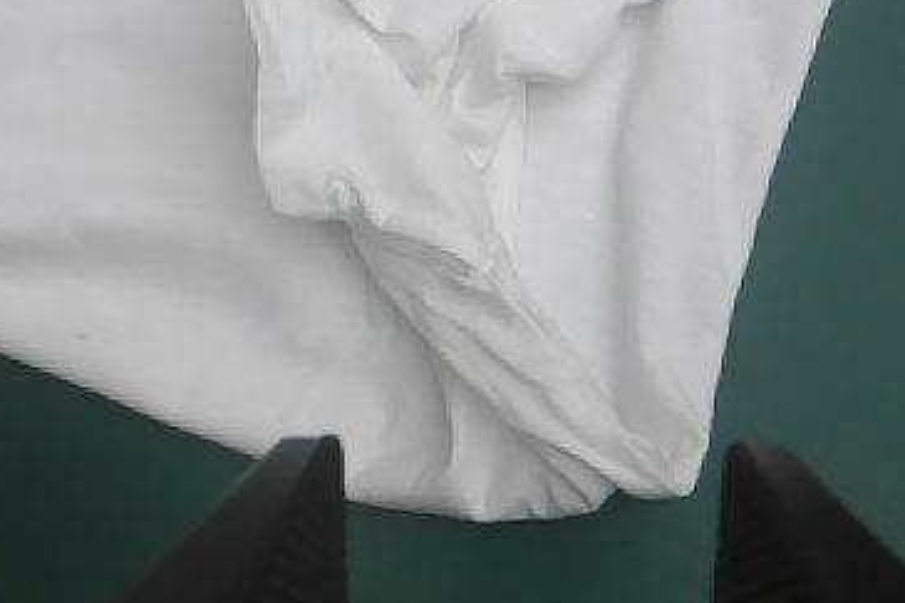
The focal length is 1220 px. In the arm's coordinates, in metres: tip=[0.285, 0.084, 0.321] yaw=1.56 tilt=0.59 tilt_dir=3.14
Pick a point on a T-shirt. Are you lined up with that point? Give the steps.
T-shirt: pixel (286, 53)
Spot straight below the gripper: (517, 499)
Error right in the image ≈ -0.068 m
Error up in the image ≈ 0.122 m
Image right, in the arm's axes = (cos(yaw), sin(yaw)) = (cos(1.56), sin(1.56)) = (0.011, 1.000)
Image up, in the arm's axes = (-sin(yaw), cos(yaw)) = (-1.000, 0.011)
Move = error right × image right + error up × image up = -0.068 × (0.011, 1.000) + 0.122 × (-1.000, 0.011) = (-0.123, -0.067) m
Target = tip + move = (0.285, 0.084) + (-0.123, -0.067) = (0.162, 0.017) m
Length of the move = √((-0.123)² + (-0.067)²) = 0.140 m
Lined up (within 0.02 m)? 0.140 ≥ 0.02, so no
